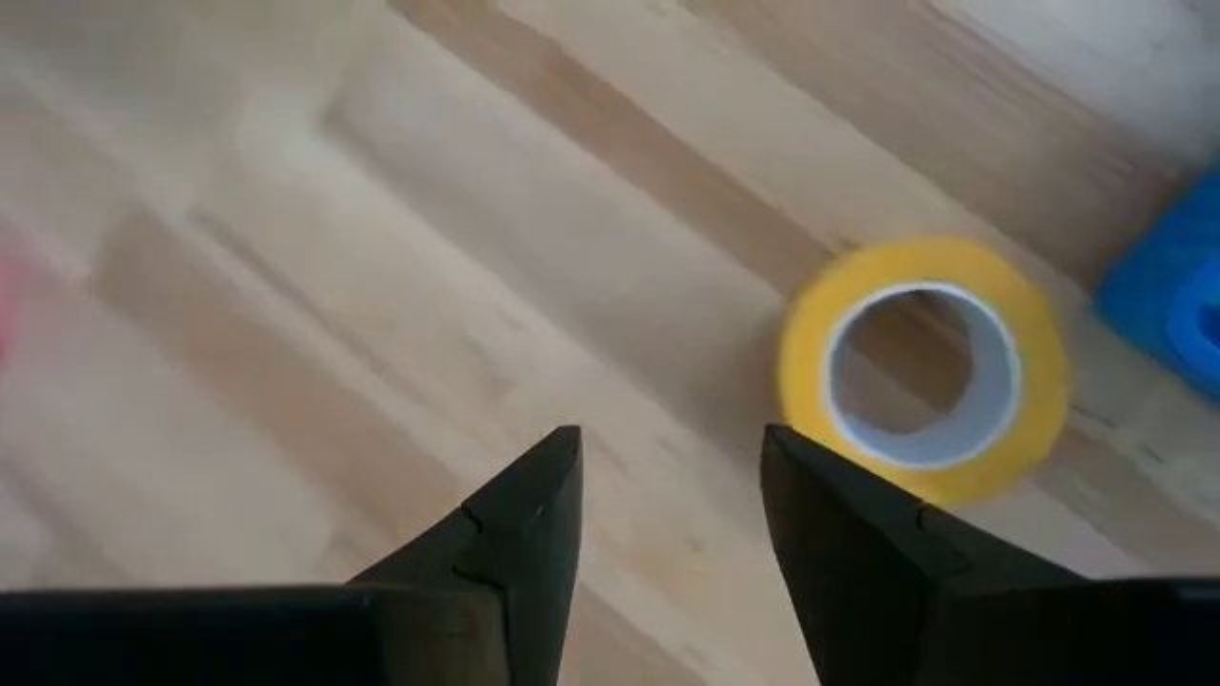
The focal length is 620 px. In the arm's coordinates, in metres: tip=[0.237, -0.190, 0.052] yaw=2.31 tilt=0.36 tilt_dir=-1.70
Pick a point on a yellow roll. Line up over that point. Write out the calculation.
Yellow roll: at (929, 372)
Going straight down, the gripper lands at: (713, 393)
Error right in the picture ≈ 0.055 m
Error up in the picture ≈ 0.008 m
Picture right, in the arm's axes = (cos(yaw), sin(yaw)) = (cos(2.31), sin(2.31)) = (-0.674, 0.739)
Picture up, in the arm's axes = (-sin(yaw), cos(yaw)) = (-0.739, -0.674)
Move = error right · picture right + error up · picture up = 0.055 · (-0.674, 0.739) + 0.008 · (-0.739, -0.674) = (-0.043, 0.035) m
Target = tip + move = (0.237, -0.190) + (-0.043, 0.035) = (0.194, -0.155) m
Length of the move = √((-0.043)² + 0.035²) = 0.055 m
Lined up before the move (within 0.02 m)? 0.055 ≥ 0.02, so no
